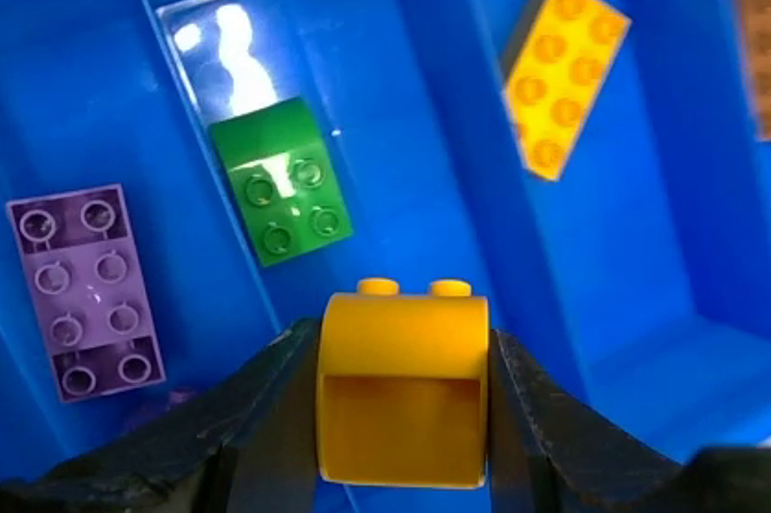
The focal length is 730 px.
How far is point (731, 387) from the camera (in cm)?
24.5
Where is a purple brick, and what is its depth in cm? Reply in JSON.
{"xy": [78, 254], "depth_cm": 20.7}
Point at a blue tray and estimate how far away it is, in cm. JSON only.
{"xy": [709, 282], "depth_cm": 28.8}
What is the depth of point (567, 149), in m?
0.252
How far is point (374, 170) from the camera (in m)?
0.251
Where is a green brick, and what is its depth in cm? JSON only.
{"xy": [271, 149], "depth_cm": 22.1}
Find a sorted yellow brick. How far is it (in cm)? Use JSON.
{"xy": [565, 43], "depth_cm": 24.4}
